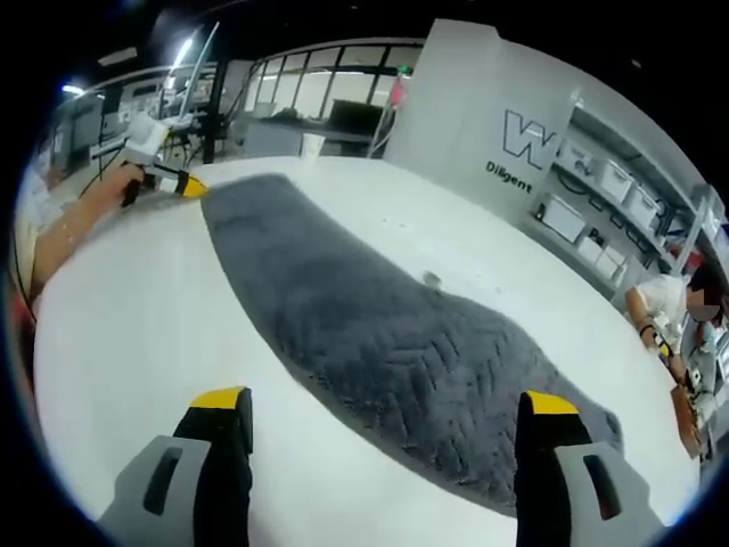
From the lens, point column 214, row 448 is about 6 centimeters away.
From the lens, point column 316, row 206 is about 39 centimeters away.
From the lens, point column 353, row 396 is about 16 centimeters away.
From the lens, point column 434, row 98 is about 202 centimeters away.
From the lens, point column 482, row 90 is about 175 centimeters away.
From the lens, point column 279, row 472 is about 10 centimeters away.
